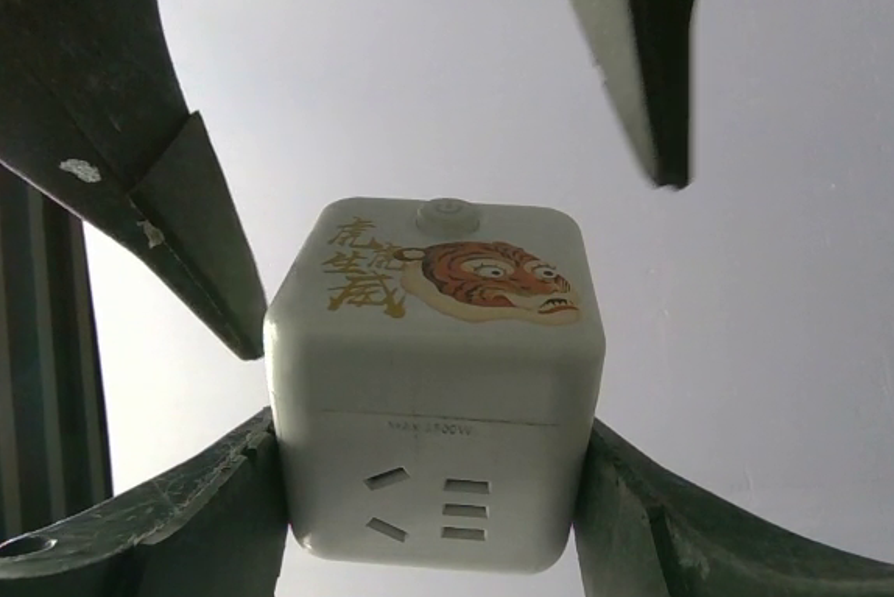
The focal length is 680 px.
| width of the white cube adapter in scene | 2.1 inches. |
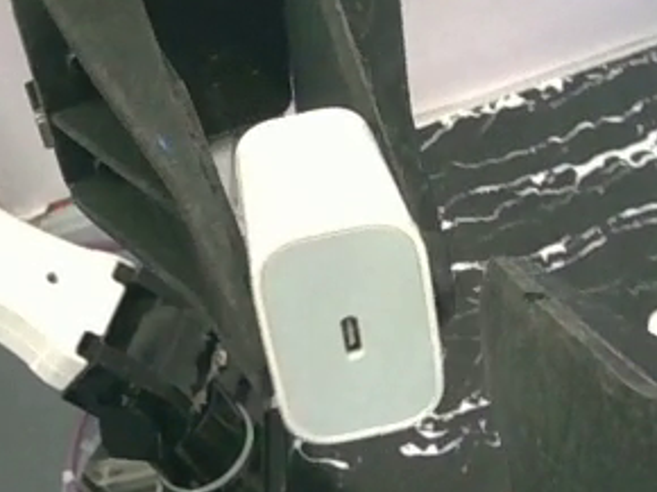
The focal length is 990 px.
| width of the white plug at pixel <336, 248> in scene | 1.1 inches. |
